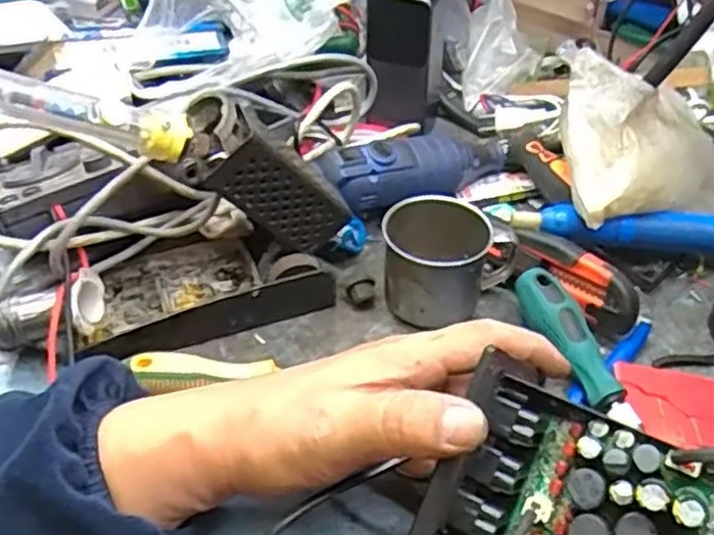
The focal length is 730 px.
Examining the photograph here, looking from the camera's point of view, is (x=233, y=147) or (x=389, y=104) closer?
(x=233, y=147)

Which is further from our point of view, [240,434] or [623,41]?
[623,41]

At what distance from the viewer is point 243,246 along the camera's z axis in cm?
51.5

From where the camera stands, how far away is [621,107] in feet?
1.52

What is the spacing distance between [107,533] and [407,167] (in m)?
0.32

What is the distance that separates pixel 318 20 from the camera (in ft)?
1.81

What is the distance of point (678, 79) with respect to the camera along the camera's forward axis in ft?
1.86

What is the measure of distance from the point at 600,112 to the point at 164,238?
0.29 metres

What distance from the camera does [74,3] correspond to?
32.75 inches

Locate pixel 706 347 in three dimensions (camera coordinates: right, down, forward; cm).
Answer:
(23.1, 5.3, 46.3)

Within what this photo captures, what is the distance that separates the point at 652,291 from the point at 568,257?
0.282 ft

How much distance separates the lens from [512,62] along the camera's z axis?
68.9 centimetres

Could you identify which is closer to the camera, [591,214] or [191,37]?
[591,214]

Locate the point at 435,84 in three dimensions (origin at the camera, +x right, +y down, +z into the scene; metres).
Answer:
(0.071, -0.166, 0.655)

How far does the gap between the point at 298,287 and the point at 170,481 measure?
6.67 inches

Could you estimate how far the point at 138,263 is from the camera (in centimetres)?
49.6

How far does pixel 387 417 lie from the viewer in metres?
0.27

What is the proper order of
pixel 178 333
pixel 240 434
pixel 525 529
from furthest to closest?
pixel 178 333
pixel 240 434
pixel 525 529

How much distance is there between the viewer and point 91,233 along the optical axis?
45.3cm

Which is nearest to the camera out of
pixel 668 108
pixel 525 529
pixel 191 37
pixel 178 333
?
pixel 525 529

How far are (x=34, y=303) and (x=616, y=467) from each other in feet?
1.11

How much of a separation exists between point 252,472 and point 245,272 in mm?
216

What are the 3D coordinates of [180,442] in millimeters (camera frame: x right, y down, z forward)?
(-74, 74, 316)
